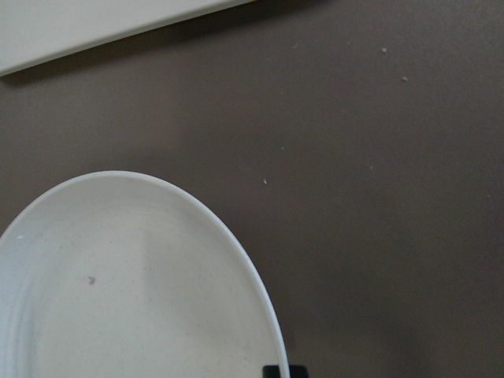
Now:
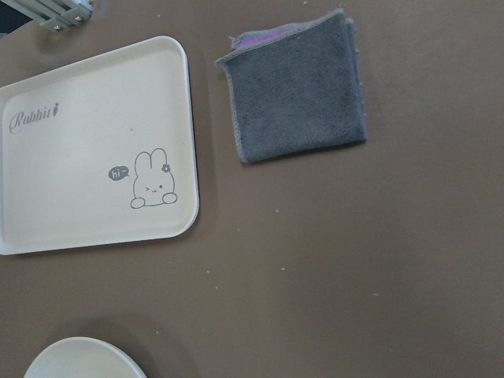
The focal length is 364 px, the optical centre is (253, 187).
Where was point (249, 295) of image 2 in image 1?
[485, 86]
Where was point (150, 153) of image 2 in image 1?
out of view
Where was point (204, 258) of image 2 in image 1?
[372, 26]
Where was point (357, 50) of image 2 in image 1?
out of view
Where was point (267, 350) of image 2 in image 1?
out of view
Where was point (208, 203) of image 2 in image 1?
out of view
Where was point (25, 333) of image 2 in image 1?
[11, 208]
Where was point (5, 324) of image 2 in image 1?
out of view
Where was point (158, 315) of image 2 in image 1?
[265, 150]
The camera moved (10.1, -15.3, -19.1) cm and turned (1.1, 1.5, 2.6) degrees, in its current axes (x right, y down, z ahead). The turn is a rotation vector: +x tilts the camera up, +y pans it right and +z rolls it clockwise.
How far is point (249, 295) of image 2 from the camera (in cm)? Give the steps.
Match in image 1: (485, 86)
Lens distortion: small
With the camera's turn undone = (485, 86) rotated by (-1.1, -1.5, -2.6) degrees = (466, 85)
Shift in x = 466 - 249 = 217 px
Pixels from centre = 466 - 253 = 213 px
Depth = (focal length * move right - pixels from centre * move ahead) / shift = (364 * 10.1 - 213 * (-19.1)) / 217 = (3676.4 - (-4068.3)) / 217 = 7744.7 / 217 = 35.7 cm
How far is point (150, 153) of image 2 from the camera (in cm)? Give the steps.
Match in image 1: out of view, so can't triangulate
Depth by eye ≈ 40.7 cm
